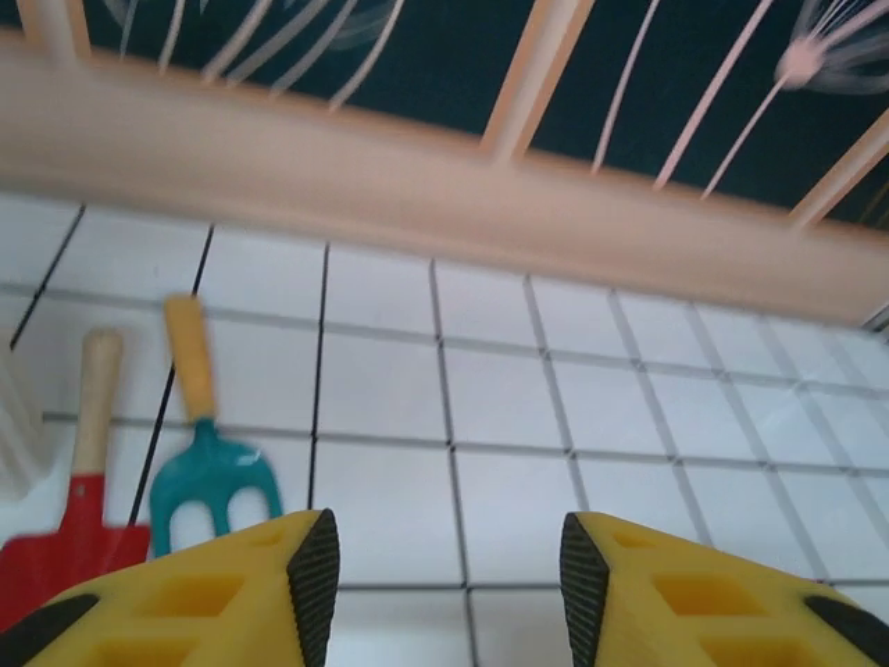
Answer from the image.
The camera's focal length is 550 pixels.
gripper advance to level with the teal toy rake at pixel (210, 474) ... 19.3cm
gripper advance to level with the red toy shovel at pixel (70, 544) ... 13.9cm
jaw alignment to the red toy shovel at pixel (70, 544) ... Left: 19.9cm; down: 15.4cm
left/right shift for the teal toy rake at pixel (210, 474) ... Left: 14.4cm
